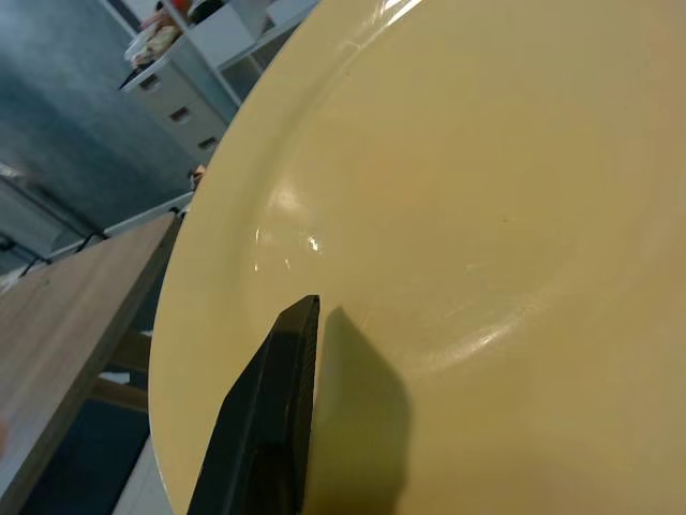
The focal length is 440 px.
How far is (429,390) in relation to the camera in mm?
93

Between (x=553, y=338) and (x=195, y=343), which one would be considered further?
(x=195, y=343)

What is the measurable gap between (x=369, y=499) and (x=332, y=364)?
3.5 centimetres

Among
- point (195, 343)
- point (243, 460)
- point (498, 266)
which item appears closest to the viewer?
point (243, 460)

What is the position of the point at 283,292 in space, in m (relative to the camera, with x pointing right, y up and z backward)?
(-0.019, -0.012, -0.136)

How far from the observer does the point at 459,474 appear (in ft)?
0.26

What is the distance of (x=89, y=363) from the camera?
48.6 cm

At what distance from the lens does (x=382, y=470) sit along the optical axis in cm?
8.4

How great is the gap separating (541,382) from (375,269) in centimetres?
5.0

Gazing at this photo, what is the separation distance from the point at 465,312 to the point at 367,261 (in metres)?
0.03

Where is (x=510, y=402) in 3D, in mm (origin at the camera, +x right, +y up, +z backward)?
(31, -27, -80)

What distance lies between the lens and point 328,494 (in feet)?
0.27

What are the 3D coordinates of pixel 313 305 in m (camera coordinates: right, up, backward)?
(-0.007, -0.012, -0.102)

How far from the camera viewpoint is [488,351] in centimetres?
8.8

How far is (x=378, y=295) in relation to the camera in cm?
11.2

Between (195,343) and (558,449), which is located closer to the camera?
(558,449)

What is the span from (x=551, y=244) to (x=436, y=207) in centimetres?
3.0

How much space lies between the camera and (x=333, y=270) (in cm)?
12.6

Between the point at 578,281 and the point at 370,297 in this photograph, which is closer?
the point at 578,281

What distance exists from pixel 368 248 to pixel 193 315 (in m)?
0.07

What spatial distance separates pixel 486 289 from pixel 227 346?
77mm

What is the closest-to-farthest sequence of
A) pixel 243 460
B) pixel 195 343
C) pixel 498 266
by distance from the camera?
pixel 243 460
pixel 498 266
pixel 195 343

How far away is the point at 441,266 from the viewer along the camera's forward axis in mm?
102
